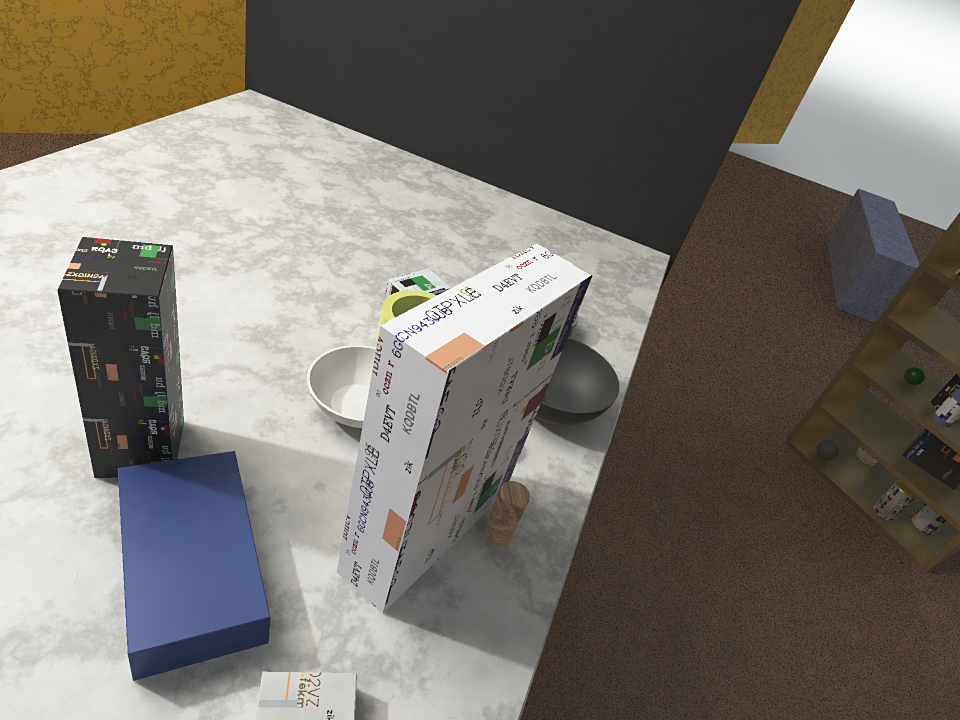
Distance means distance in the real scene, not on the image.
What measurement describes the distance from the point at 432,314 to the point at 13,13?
2767 millimetres

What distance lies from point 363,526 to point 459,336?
0.199 m

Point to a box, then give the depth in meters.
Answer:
[124, 351], 0.523 meters

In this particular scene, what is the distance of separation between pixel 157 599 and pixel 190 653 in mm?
47

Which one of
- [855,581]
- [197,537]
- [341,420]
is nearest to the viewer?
[197,537]

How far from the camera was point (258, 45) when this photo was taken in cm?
133.4

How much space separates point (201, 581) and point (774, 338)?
8.747ft

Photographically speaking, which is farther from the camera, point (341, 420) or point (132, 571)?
point (341, 420)

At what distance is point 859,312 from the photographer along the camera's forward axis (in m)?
3.063

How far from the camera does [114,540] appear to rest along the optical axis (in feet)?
1.857

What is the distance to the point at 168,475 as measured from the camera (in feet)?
1.901

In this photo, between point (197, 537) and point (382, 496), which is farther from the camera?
point (197, 537)

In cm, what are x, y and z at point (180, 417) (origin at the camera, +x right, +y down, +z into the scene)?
(-29.7, 5.7, 65.2)

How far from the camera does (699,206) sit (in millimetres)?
1190

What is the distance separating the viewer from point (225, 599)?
1.664 ft

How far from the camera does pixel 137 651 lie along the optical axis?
464mm

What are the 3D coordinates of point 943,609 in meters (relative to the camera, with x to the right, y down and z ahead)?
(1.272, 0.685, 1.806)

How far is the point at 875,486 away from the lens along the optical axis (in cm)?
211.8
